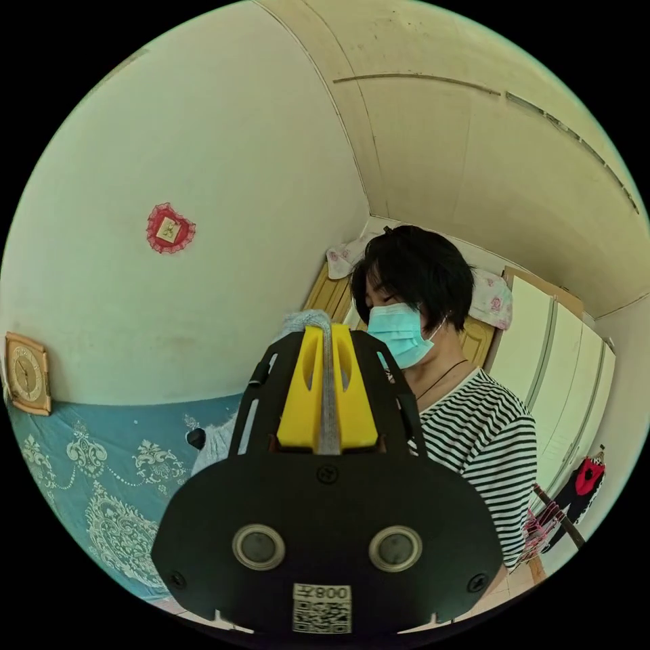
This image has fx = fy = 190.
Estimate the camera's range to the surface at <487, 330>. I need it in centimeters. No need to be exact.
112 centimeters

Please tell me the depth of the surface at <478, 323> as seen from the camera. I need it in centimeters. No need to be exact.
115 centimeters

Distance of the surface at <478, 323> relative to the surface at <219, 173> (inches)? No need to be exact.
82 inches

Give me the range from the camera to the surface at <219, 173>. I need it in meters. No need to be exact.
0.86 meters

